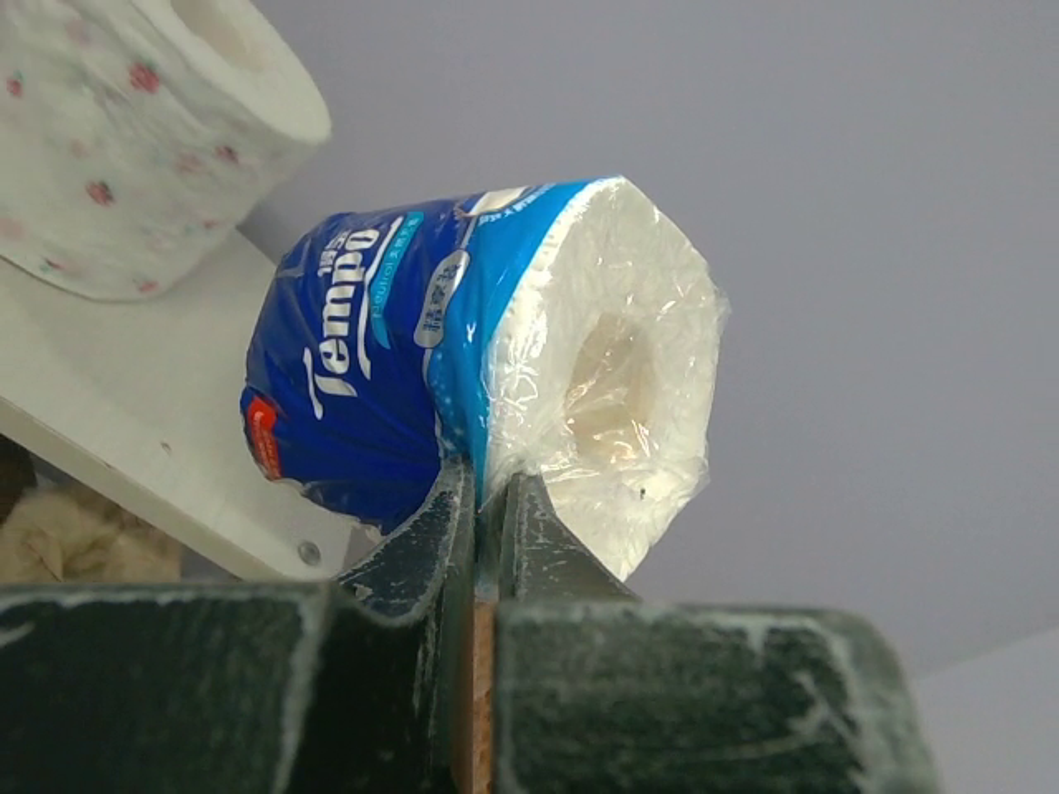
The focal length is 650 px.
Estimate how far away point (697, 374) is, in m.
0.182
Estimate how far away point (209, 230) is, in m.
0.276
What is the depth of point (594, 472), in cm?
15.6
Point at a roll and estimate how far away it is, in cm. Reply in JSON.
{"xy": [523, 330], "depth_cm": 12.9}
